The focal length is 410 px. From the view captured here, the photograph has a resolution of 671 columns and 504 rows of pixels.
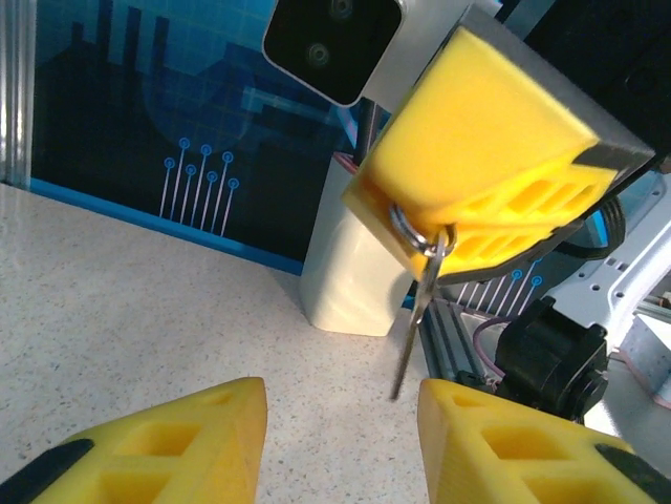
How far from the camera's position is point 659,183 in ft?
1.243

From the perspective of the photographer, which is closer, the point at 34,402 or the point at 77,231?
the point at 34,402

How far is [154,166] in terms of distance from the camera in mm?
679

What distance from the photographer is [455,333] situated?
2.019ft

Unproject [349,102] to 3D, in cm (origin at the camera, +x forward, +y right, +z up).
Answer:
(15.9, 0.6, 5.8)

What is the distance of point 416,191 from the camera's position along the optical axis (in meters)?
0.072

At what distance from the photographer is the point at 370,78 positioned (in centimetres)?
15.3

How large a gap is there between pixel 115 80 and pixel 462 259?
71.0 cm

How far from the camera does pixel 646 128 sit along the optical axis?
0.352 ft

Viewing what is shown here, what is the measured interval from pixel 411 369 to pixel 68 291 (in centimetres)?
39.7

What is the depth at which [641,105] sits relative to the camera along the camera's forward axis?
0.352ft

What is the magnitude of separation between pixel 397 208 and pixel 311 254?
47.5 centimetres

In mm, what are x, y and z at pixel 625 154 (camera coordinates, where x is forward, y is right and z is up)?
(84, 60, 20)

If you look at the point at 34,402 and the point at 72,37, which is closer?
the point at 34,402

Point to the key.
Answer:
(411, 327)

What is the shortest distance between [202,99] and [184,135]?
67mm

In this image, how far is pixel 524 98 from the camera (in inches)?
2.89

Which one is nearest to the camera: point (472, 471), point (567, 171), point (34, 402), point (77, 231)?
point (472, 471)
